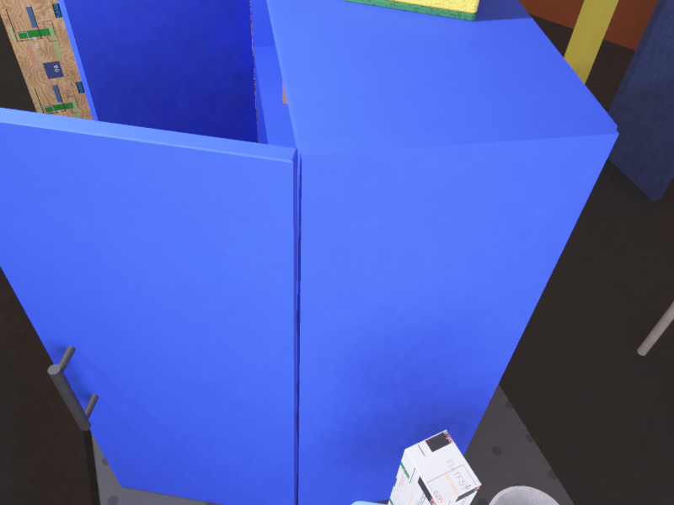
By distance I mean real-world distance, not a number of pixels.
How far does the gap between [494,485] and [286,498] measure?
0.306 m

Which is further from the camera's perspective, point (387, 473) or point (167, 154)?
point (387, 473)

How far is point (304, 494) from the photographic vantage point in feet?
2.571

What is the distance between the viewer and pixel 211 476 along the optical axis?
30.08 inches

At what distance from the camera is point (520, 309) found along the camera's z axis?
0.545 metres

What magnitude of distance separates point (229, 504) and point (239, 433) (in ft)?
0.743

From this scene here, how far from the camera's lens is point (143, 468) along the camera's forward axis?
30.66 inches

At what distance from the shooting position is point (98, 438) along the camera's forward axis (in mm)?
731

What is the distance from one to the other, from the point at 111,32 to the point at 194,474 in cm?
53.8

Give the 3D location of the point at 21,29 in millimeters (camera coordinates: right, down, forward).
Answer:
(-591, -419, 1141)

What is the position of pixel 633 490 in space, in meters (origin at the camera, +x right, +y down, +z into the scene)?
(0.795, 0.637, 1.629)

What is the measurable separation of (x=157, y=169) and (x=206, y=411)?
12.91 inches

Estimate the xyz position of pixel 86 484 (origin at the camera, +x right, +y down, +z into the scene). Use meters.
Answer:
(-0.629, 0.583, 1.529)

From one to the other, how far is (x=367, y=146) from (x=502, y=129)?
3.67 inches

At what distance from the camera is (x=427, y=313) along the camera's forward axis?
20.64 inches

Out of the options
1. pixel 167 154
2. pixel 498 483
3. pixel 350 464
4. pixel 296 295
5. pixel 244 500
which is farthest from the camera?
pixel 498 483

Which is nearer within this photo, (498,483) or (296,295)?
(296,295)

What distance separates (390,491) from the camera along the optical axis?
0.828 meters

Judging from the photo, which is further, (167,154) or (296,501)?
(296,501)

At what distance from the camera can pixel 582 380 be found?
6.067 ft

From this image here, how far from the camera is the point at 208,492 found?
80.8cm

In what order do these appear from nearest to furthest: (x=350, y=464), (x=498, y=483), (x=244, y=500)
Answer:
(x=350, y=464) < (x=244, y=500) < (x=498, y=483)

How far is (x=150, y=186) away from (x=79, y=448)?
1385 millimetres
